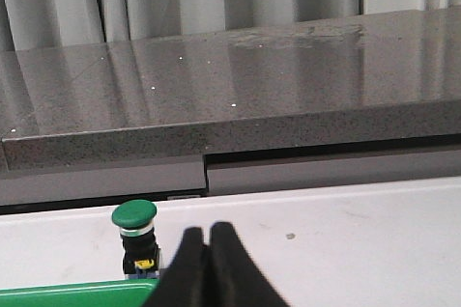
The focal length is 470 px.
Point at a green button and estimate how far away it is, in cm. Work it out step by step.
Position in the image: (132, 214)
Endpoints: (112, 213), (156, 213)
Size in pixels = 156 − 112 = 44 px
Real size ≈ 3.7 cm
Depth = focal length × real size / size in pixels = 470 × 3.7 / 44 = 39.5 cm
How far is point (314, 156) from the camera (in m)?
0.564
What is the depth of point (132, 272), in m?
0.407
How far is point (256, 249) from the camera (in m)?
0.460
